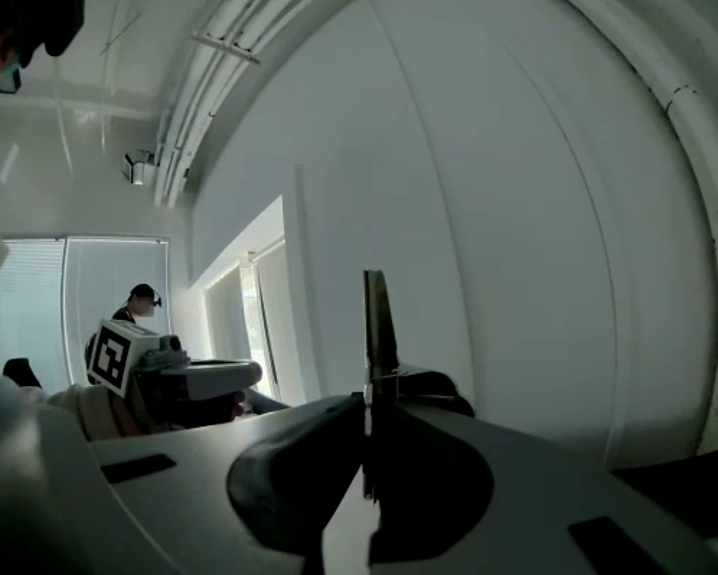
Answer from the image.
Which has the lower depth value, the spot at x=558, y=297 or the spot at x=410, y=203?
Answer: The spot at x=558, y=297.
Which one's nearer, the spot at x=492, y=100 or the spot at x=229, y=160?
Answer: The spot at x=492, y=100.
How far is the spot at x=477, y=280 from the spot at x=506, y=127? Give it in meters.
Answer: 0.318 m.
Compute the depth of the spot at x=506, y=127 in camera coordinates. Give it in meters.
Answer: 0.322 m.
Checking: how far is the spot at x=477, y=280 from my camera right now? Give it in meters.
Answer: 0.384 m.
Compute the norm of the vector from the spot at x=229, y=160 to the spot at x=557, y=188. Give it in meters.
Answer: 1.755 m.
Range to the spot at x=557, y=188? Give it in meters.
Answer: 0.280 m.
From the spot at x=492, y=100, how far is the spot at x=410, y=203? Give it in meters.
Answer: 0.298 m.
